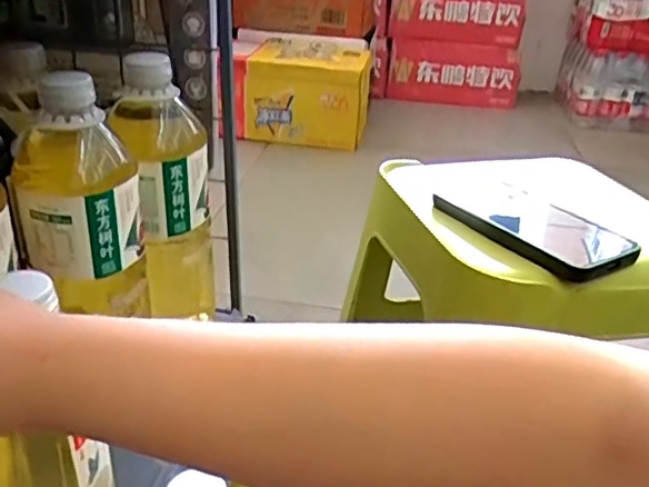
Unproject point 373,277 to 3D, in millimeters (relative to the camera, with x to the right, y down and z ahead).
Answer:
(57, 39, 768)

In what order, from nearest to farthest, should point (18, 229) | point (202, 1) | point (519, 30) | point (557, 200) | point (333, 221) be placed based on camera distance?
point (18, 229), point (202, 1), point (557, 200), point (333, 221), point (519, 30)

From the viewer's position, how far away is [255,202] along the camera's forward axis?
1.502 m

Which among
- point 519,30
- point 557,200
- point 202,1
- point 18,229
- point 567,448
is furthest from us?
point 519,30

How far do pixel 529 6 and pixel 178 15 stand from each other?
129.3 centimetres

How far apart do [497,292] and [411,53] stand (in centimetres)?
147.8

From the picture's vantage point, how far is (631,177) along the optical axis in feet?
5.582

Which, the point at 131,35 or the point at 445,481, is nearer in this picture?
the point at 445,481

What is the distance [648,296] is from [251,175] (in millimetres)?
1092

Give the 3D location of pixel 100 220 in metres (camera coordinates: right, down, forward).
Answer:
(-0.172, -0.017, 0.507)

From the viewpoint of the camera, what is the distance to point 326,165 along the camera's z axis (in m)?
1.548

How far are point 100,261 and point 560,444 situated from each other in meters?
0.393

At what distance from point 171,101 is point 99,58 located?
0.347 feet

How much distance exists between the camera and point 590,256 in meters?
0.739

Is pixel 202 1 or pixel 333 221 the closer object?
pixel 202 1

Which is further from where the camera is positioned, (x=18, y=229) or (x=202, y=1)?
(x=202, y=1)

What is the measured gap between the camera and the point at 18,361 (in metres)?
0.252

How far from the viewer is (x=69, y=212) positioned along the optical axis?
49.5cm

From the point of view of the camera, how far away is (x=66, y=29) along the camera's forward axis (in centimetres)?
61.6

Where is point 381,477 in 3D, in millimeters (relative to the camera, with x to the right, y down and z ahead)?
(21, 87, 246)

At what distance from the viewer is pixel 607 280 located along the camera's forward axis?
0.500 m

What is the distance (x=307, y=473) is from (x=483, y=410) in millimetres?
70

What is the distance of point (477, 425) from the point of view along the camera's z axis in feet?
0.776
